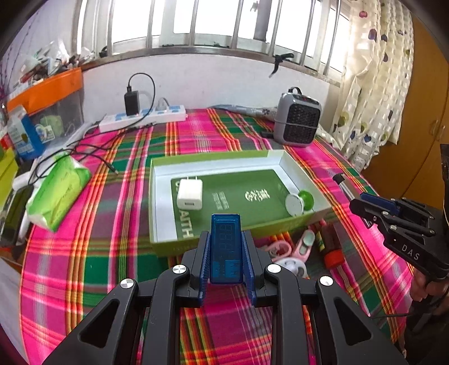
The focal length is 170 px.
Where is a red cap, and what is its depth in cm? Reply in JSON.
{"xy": [334, 259], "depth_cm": 17.0}
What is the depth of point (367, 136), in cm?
64.8
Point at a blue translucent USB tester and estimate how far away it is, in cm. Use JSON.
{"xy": [226, 247], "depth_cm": 11.0}
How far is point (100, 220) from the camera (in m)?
0.197
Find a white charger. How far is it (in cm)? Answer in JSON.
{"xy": [190, 194], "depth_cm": 22.3}
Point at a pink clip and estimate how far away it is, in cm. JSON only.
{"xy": [304, 244], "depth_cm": 18.8}
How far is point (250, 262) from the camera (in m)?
0.083
